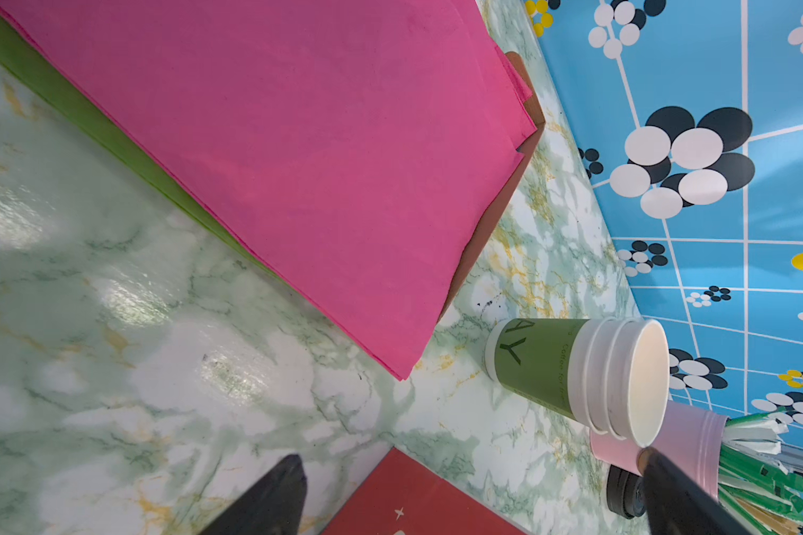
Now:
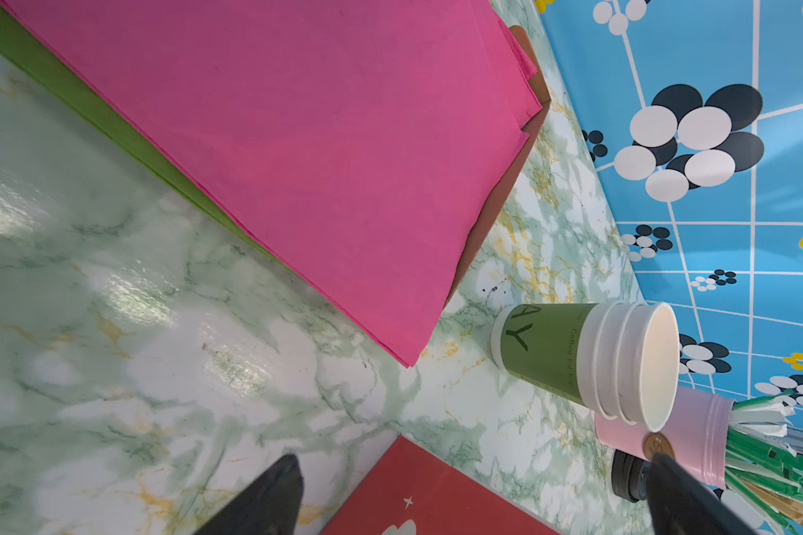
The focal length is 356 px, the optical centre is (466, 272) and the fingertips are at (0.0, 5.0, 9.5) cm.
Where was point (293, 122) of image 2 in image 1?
[294, 145]
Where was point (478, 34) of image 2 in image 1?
[475, 60]
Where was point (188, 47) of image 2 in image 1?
[199, 78]
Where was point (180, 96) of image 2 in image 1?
[190, 124]
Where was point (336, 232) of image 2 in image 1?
[333, 249]
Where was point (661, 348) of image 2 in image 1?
[651, 363]
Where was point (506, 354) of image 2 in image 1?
[500, 368]
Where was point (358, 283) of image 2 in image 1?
[354, 298]
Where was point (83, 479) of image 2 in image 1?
[85, 485]
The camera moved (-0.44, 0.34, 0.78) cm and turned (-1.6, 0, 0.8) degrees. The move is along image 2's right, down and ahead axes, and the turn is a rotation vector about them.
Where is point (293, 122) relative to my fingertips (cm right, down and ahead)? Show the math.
Match in image 1: (294, 145)
Lens distortion: small
Without the rotation = (294, 145) rotated by (1.6, 0, -0.8) degrees = (290, 136)
Disparity in y = 136 - 122 = 14 px
Pixels from centre = 136 - 272 = -136 px
Depth = (focal length * move down - pixels from centre * move ahead) / disparity = (356 * 0.34 - (-136) * 0.78) / 14 = (121.04 - (-106.08)) / 14 = 227.12 / 14 = 16.2 cm
Right of the camera: about -7.9 cm
Down from the camera: about -6.4 cm
From the fingertips = (right, down, depth) - fingertips = (-7.9, -6.4, 16.2) - (0.0, 5.0, 9.5) = (-7.9, -11.4, 6.7) cm
Would closing now pinch that exact spot? no
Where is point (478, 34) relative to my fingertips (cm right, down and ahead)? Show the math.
Match in image 1: (475, 60)
Lens distortion: small
Without the rotation = (475, 60) rotated by (1.6, 0, -0.8) degrees = (472, 46)
Disparity in y = 46 - 34 = 12 px
Pixels from centre = 46 - 272 = -226 px
Depth = (focal length * move down - pixels from centre * move ahead) / disparity = (356 * 0.34 - (-226) * 0.78) / 12 = (121.04 - (-176.28)) / 12 = 297.32 / 12 = 24.8 cm
Right of the camera: about 0.8 cm
Down from the camera: about -15.5 cm
From the fingertips = (right, down, depth) - fingertips = (0.8, -15.5, 24.8) - (0.0, 5.0, 9.5) = (0.8, -20.5, 15.3) cm
Would closing now pinch that exact spot? no
